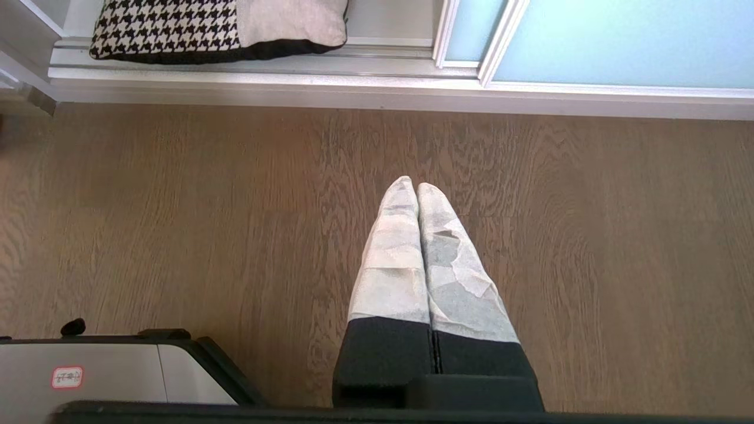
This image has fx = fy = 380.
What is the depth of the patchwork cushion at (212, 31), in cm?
61.0
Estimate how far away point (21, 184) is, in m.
0.719
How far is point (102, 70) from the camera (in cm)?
70.4
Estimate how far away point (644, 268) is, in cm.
69.2
